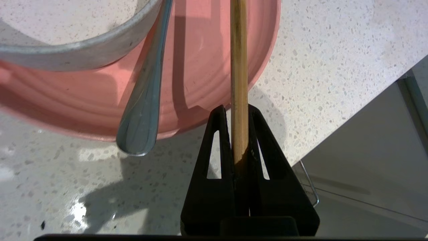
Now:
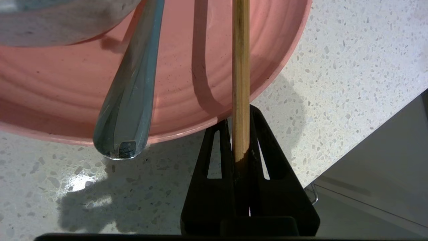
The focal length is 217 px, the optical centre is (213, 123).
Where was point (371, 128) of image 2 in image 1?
[344, 118]
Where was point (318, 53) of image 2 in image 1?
[287, 56]
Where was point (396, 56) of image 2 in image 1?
[359, 55]
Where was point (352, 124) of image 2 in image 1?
[325, 115]
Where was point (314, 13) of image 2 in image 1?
[281, 23]
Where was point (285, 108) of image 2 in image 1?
[262, 102]
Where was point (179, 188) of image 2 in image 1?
[173, 172]
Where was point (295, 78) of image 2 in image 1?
[268, 77]
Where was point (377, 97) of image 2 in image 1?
[345, 91]
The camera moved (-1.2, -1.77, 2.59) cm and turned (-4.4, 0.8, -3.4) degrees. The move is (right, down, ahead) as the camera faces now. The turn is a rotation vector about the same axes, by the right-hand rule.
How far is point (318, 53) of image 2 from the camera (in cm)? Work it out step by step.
In image 1: (287, 56)
Lens distortion: small
Without the rotation = (287, 56) rotated by (4.4, -0.8, 3.4) degrees = (290, 42)
Shift in x = 290 - 318 = -28 px
Pixels from centre = 290 - 213 = 77 px
Depth = (focal length × move right - pixels from centre × move ahead) / shift = (217 × (-1.2) - 77 × 2.59) / (-28) = (-260.4 - 199.43) / (-28) = -459.83 / (-28) = 16.4 cm
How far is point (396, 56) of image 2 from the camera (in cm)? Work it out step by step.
In image 1: (359, 55)
Lens distortion: small
Without the rotation = (359, 55) rotated by (4.4, -0.8, 3.4) degrees = (363, 46)
Shift in x = 363 - 396 = -33 px
Pixels from centre = 363 - 213 = 150 px
Depth = (focal length × move right - pixels from centre × move ahead) / shift = (217 × (-1.2) - 150 × 2.59) / (-33) = (-260.4 - 388.5) / (-33) = -648.9 / (-33) = 19.7 cm
